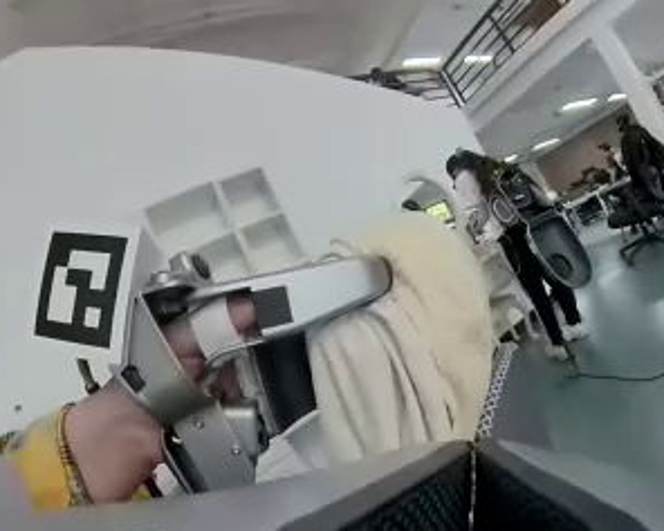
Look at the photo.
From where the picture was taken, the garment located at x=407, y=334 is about 17.2 centimeters away.
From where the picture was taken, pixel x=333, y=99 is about 251.2 centimeters away.
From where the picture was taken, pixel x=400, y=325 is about 17.4 centimeters away.
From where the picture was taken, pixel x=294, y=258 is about 216.9 centimeters away.
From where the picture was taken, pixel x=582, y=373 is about 137.1 centimeters away.
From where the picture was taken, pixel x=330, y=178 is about 233.8 centimeters away.
